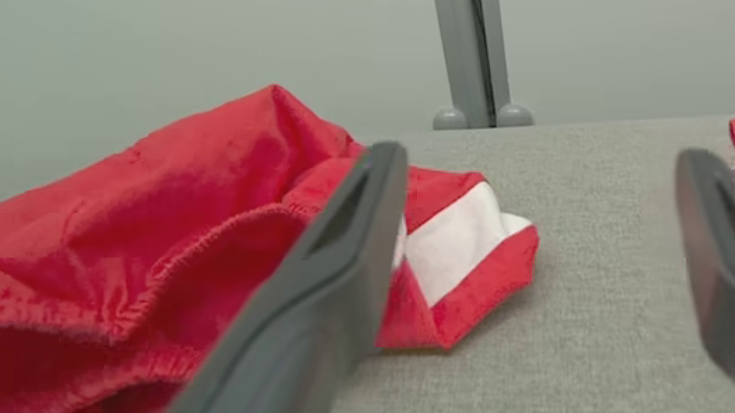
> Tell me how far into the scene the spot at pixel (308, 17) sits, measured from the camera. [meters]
0.725 m from the camera.
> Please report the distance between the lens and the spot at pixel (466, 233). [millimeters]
Looks like 292 mm.
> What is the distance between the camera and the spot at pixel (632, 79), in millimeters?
Approximately 656 mm.
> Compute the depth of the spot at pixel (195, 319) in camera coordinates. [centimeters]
The spot at pixel (195, 319) sits about 26.3 cm away.
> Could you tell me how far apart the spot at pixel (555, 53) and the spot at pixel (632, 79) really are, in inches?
The distance is about 3.3 in.
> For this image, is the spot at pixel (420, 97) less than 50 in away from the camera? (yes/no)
yes
